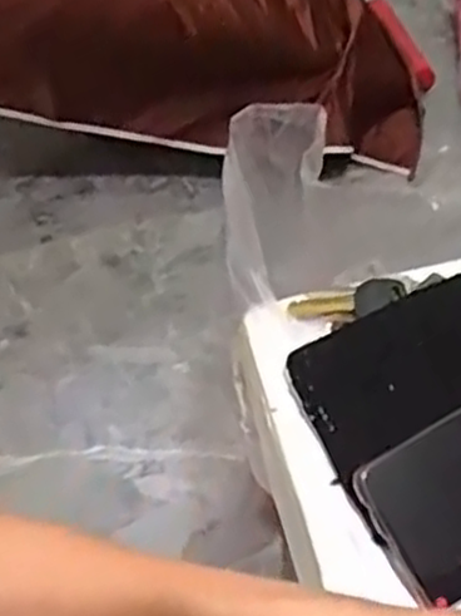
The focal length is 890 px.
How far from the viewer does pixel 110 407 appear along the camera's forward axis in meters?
1.386

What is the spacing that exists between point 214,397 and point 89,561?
1067 millimetres

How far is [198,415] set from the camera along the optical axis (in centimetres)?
134.7

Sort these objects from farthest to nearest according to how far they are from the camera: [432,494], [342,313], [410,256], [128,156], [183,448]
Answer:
[128,156] > [183,448] > [410,256] > [342,313] > [432,494]

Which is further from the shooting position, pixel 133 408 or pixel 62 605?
pixel 133 408

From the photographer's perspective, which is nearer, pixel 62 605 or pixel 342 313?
pixel 62 605

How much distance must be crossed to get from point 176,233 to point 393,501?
43.96 inches

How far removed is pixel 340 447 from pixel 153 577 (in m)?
0.179

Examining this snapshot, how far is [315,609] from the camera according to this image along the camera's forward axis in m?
0.270

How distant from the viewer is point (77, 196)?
158.7cm

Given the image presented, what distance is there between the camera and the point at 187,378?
138.9 cm

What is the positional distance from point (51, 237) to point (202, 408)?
42.4 centimetres

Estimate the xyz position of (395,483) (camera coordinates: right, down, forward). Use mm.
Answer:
(79, 84, 417)

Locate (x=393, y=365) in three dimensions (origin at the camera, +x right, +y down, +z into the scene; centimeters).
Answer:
(8.5, 3.0, 45.5)

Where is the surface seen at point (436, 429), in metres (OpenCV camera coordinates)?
(0.100, 0.059, 0.423)

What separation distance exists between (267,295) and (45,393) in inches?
37.95

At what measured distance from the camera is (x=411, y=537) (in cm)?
41.3

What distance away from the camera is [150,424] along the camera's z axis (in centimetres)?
136.2

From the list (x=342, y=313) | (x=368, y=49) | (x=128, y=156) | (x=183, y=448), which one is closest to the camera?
(x=342, y=313)

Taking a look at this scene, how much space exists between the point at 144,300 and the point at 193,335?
4.05 inches

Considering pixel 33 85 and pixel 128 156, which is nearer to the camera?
pixel 33 85

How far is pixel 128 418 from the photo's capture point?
137.1 centimetres

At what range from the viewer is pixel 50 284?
1474mm
